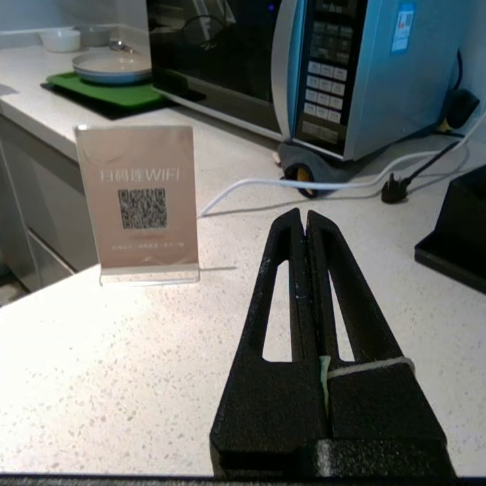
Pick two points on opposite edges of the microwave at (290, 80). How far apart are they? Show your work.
True size ≈ 55.8 cm
Endpoints: (153, 80), (451, 80)
Size in pixels = 451 - 153 = 298 px
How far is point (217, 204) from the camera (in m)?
0.585
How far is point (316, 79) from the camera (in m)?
0.619
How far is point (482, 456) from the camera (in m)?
0.316
